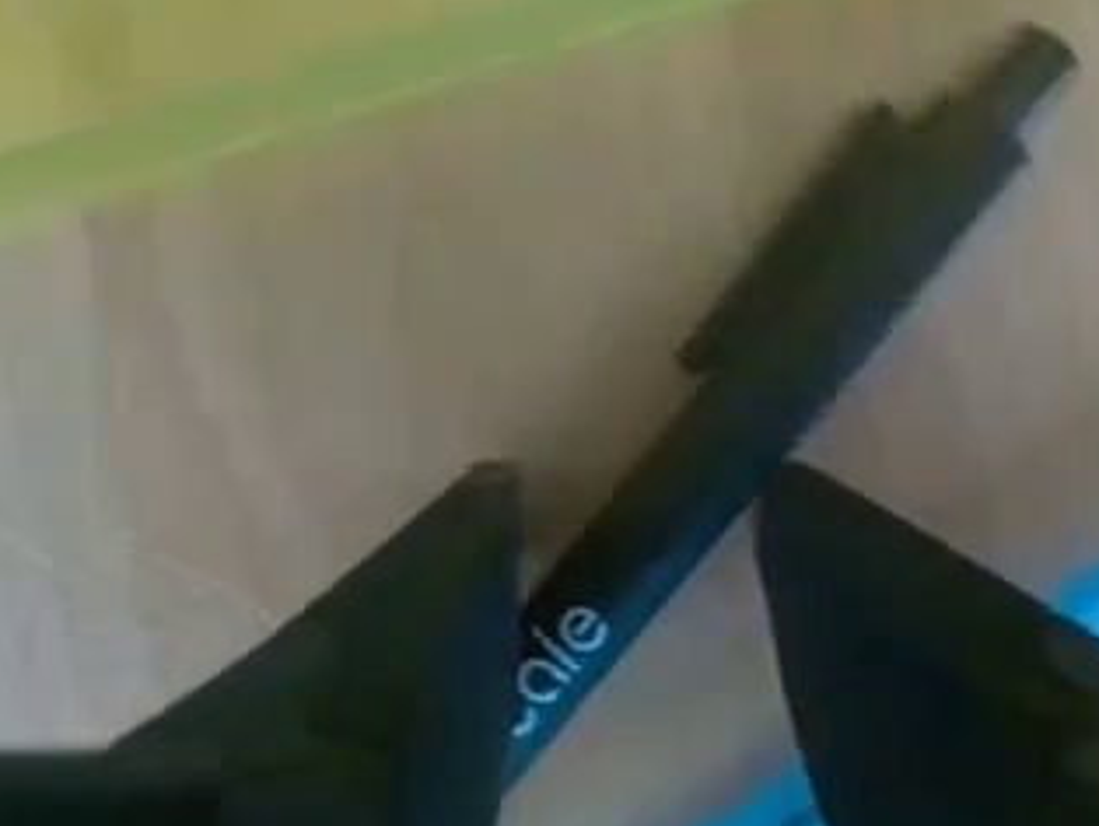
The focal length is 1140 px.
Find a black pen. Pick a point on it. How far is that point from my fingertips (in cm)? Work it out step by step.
Where the fingertips would meet: at (664, 504), depth ~ 10.9 cm
Black pen: at (792, 330), depth ~ 9.2 cm
Forward = object depth - fingertip depth = 9.2 - 10.9 = -1.7 cm
Right of the fingertips ~ 0.9 cm
Down from the fingertips ~ -1.7 cm
Straight-line distance = sqrt(forward**2 + right**2 + down**2) = sqrt((-1.7)**2 + 0.9**2 + (-1.7)**2) = 2.6 cm
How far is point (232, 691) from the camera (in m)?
0.06
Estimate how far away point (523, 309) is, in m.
0.10
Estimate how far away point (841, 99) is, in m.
0.09
